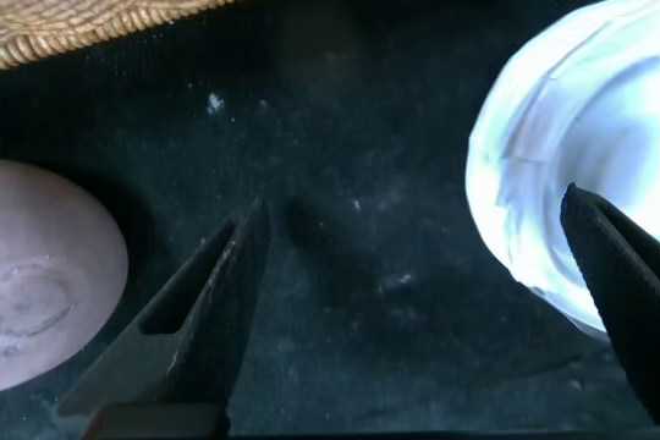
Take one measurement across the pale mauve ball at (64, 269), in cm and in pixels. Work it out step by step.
Actual span: about 5.7 cm
Opposite edges: (64, 177), (64, 361)
Apparent span = 361 - 177 = 184 px
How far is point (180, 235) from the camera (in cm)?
14.3
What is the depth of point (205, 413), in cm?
5.9
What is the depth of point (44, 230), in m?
0.107
